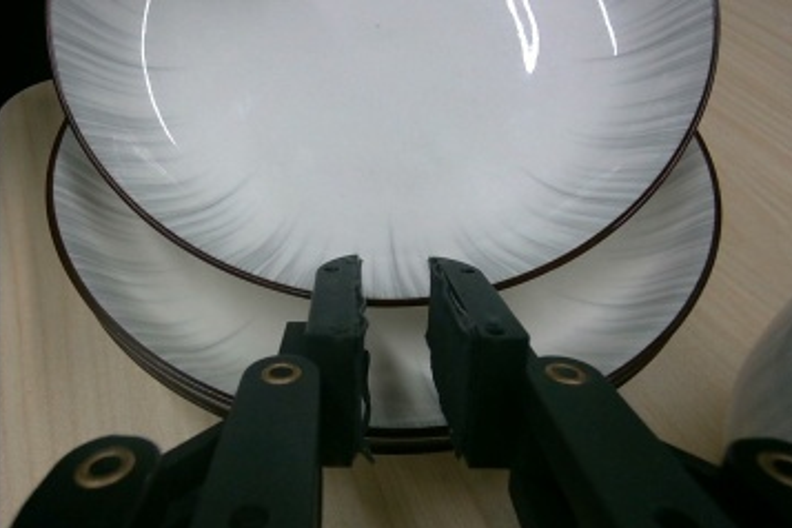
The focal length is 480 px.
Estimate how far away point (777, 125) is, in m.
0.204
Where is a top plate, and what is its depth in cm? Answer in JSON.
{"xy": [382, 109], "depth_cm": 15.8}
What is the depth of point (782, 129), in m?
0.202
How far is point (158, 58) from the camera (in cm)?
15.0
